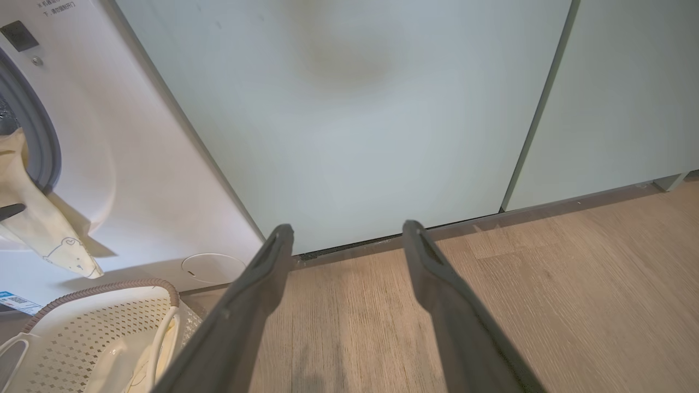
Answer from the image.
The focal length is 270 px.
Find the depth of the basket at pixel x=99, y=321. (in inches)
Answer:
Roughly 18.6 inches.
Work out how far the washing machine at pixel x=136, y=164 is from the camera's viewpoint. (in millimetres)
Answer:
Roughly 313 millimetres.
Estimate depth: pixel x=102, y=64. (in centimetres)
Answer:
Roughly 23.2 centimetres.
